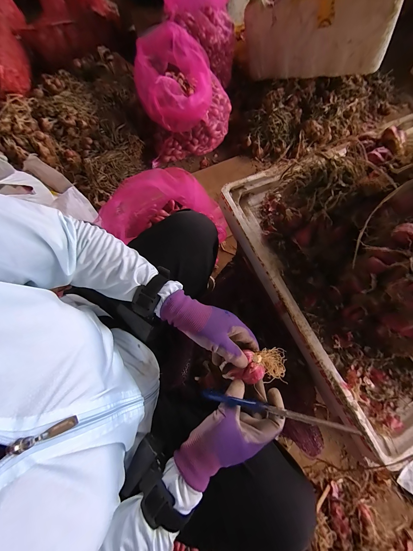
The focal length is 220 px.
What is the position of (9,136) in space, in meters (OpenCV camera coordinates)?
(-0.705, -0.496, 0.802)

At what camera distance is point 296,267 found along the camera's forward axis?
46.5 centimetres

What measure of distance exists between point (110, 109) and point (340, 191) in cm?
102.0

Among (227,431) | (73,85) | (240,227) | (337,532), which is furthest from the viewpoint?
(73,85)

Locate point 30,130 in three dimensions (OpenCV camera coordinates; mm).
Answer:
(-647, -532, 821)

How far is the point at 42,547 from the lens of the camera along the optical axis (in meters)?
0.148

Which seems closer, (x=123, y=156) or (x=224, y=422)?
(x=224, y=422)

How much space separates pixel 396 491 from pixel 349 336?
61.6cm

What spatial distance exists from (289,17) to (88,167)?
100.0cm

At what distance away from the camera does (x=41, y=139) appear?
83.0 centimetres

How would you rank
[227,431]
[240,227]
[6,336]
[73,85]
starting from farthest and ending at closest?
[73,85], [240,227], [227,431], [6,336]

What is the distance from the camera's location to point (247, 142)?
1.020 meters

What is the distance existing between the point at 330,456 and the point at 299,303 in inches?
21.76

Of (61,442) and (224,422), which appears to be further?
(224,422)

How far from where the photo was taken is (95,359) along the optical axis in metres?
0.234

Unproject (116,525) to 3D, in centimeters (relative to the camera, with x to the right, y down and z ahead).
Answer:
(-10.9, 30.4, 27.2)

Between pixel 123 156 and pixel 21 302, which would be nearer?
pixel 21 302

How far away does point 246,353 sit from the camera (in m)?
0.337

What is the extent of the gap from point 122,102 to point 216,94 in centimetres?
40.7

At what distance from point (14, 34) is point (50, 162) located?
61.8 centimetres

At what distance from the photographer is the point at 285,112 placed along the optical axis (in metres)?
1.019

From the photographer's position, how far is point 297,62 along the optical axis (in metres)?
1.009

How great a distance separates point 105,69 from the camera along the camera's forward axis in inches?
40.11
